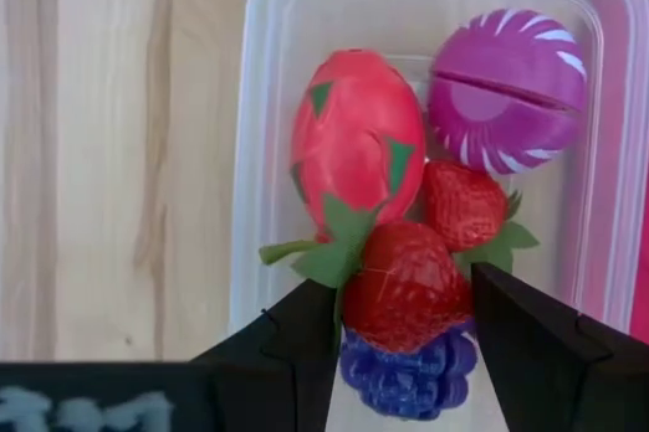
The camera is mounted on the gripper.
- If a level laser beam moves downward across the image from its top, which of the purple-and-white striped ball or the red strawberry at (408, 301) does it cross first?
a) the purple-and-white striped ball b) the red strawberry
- a
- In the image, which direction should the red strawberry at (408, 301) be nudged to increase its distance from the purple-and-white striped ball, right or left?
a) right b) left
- b
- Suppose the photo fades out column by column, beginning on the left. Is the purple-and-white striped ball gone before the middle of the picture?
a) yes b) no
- b
